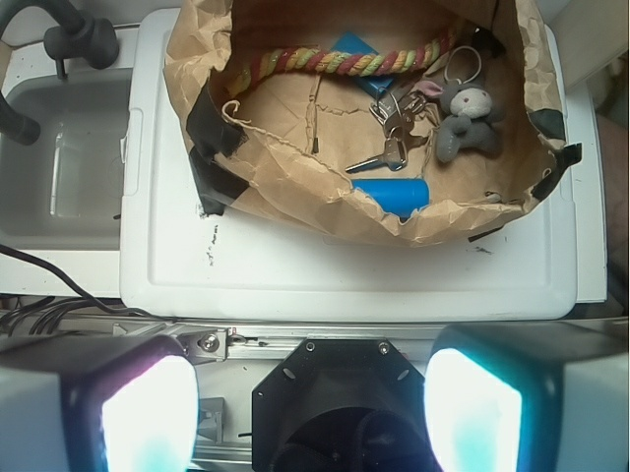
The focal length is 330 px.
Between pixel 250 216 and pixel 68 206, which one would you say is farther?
pixel 68 206

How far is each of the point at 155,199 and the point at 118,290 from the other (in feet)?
0.320

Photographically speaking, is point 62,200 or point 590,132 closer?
point 590,132

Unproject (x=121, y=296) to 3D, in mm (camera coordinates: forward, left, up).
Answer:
(290, 163, -51)

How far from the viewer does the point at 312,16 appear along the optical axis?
0.288 m

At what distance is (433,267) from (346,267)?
0.077 metres

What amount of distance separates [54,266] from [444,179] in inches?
15.22

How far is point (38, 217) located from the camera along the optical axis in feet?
1.178

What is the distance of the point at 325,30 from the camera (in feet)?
0.972

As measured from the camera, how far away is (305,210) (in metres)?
0.190

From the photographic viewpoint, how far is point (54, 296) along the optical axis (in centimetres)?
31.1

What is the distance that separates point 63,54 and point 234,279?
0.284 m

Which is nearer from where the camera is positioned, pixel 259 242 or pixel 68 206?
pixel 259 242

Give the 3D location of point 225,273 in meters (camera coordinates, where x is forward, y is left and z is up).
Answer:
(0.288, 0.066, -0.030)

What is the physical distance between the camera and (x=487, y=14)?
0.223m

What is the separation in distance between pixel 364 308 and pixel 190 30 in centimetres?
24.3

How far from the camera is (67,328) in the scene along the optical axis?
304 mm

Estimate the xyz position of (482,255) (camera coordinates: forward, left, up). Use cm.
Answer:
(28.6, -16.4, -1.3)

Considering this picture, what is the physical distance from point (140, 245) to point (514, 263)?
0.339 m

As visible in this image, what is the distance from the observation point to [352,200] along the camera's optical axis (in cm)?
17.1

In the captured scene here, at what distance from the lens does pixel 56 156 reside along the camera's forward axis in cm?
38.2
